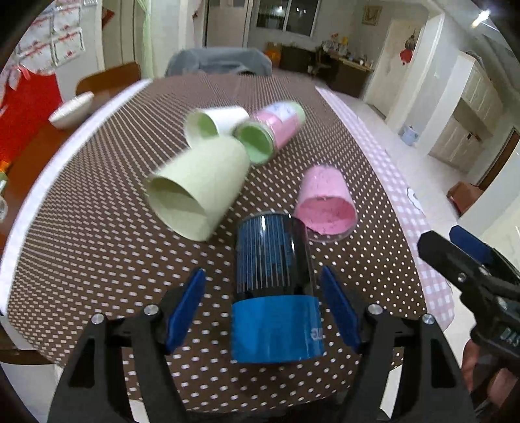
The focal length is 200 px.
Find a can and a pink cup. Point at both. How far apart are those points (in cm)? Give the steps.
Can: pixel (275, 319), depth ≈ 10.0 cm
Pink cup: pixel (325, 207), depth ≈ 19.0 cm
Difference across the image ≈ 8.6 cm
Depth difference = 19.0 - 10.0 = 9.0 cm
Straight-line distance = √(difference across the image² + depth difference²) = √(8.6² + 9.0²) = 12.4 cm
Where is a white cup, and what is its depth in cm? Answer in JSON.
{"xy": [192, 193], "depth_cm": 15.0}
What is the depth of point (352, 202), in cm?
17.6
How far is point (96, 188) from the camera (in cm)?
21.5
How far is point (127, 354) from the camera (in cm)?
11.3
